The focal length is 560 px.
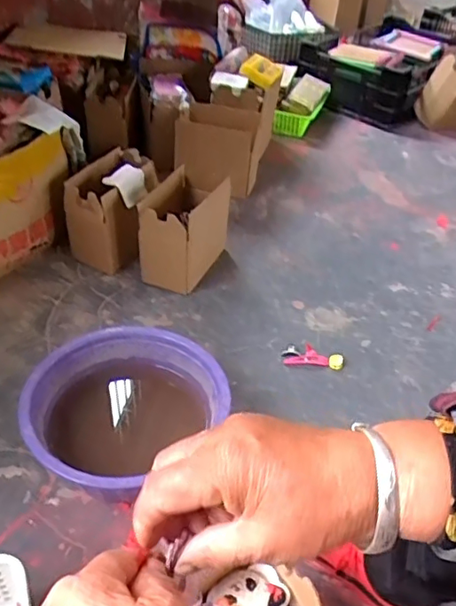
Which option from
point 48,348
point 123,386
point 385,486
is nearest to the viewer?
point 385,486

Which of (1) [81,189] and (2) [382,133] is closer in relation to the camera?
(1) [81,189]

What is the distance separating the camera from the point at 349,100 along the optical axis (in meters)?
2.049

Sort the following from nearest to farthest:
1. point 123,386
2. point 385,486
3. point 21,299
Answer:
1. point 385,486
2. point 123,386
3. point 21,299

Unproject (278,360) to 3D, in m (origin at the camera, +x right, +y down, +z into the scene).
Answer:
(0.095, 0.108, 1.045)

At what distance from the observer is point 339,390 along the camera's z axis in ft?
3.268

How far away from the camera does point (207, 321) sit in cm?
111.6

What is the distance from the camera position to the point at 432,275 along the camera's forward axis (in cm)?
130.9

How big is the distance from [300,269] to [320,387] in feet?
1.208

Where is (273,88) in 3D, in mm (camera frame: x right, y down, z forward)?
(135, -632, 1663)

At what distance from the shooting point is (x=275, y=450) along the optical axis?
0.844 ft

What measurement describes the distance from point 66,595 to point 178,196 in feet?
3.402

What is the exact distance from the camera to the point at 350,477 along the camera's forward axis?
0.823ft

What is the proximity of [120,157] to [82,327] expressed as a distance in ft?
1.413

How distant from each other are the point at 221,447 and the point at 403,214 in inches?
55.39

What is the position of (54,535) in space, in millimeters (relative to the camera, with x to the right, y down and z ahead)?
(-238, 320, 759)

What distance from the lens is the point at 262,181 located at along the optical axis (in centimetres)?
160.9

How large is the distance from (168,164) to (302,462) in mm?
1474

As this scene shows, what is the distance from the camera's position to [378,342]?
3.598 ft

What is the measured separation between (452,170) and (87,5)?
1.586 m

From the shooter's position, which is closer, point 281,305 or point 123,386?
point 123,386

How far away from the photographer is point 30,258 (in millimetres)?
1189

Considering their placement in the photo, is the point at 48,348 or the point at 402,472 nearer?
the point at 402,472
